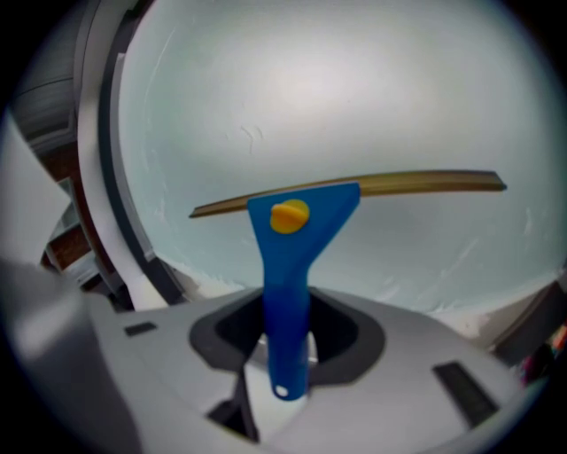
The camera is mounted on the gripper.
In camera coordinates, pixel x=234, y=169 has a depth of 131 mm.
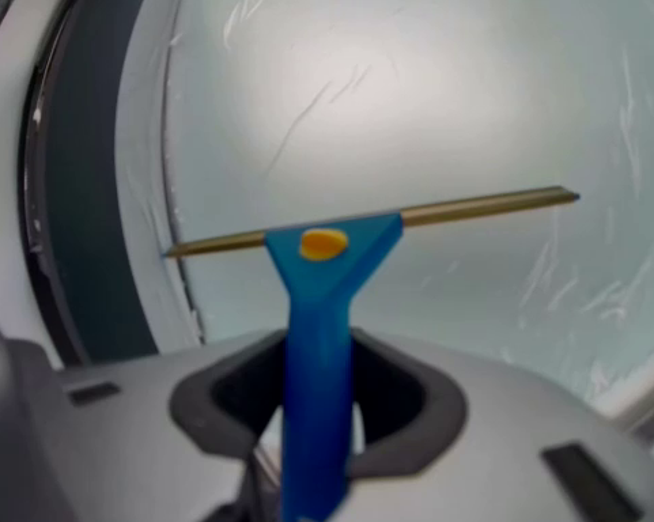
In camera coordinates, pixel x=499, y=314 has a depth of 143 mm.
